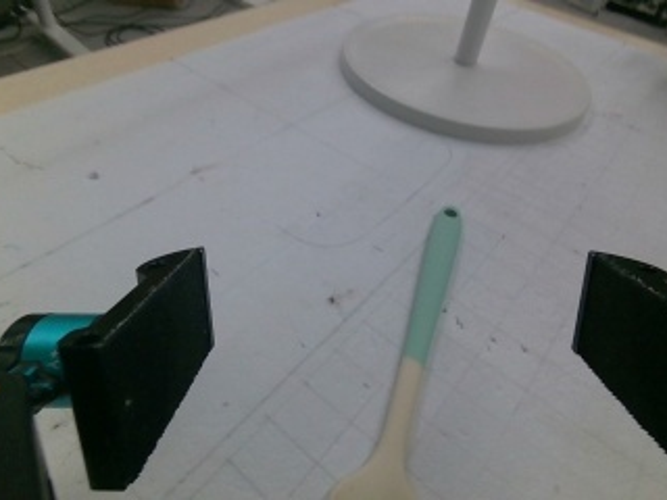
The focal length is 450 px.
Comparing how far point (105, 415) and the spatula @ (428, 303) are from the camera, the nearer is point (105, 415).
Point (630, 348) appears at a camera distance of 0.081 m.
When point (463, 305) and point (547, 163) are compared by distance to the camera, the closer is point (463, 305).
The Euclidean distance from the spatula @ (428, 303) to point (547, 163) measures 0.160 m.
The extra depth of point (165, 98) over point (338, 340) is 0.121 m.
